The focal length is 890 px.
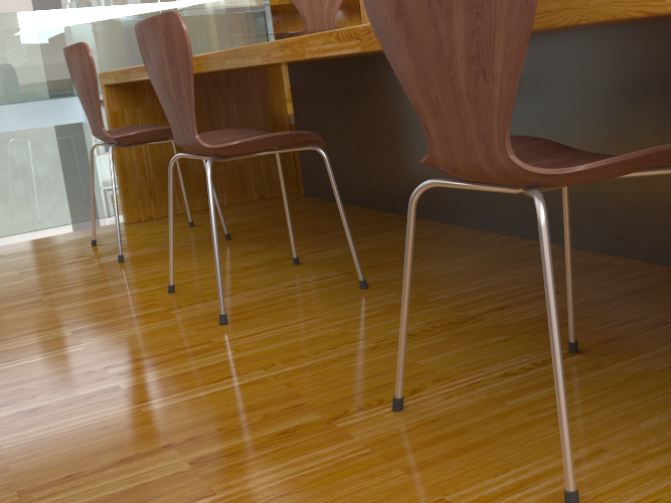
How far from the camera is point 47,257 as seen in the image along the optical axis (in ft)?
10.3

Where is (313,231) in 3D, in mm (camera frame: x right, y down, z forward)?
(-73, -66, 2992)

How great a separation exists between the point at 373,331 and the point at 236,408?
0.41m

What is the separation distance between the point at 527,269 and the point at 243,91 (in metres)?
1.98

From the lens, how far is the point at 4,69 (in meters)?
3.40

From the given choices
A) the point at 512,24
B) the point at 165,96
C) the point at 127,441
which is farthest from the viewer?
the point at 165,96

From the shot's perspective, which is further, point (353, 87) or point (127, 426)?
point (353, 87)

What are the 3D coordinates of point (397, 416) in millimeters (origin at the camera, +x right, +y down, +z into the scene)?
(97, 255, 1381)

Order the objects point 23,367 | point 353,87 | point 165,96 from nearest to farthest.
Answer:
1. point 23,367
2. point 165,96
3. point 353,87

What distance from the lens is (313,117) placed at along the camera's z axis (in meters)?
3.59

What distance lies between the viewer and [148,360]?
1830mm

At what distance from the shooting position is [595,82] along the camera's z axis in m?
2.11

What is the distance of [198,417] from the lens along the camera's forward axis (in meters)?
1.49

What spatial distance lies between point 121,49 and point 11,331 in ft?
5.68

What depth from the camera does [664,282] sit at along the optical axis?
1.90 metres

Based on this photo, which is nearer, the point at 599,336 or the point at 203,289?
the point at 599,336

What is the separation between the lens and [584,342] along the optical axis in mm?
1596

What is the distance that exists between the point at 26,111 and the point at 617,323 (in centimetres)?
256

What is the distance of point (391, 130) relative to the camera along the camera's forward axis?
120 inches

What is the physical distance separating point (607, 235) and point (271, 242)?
1.13 metres

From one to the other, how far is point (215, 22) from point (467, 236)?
175 cm

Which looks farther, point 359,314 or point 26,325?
point 26,325

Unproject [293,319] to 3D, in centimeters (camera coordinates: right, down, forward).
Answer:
(-9, 15, 199)
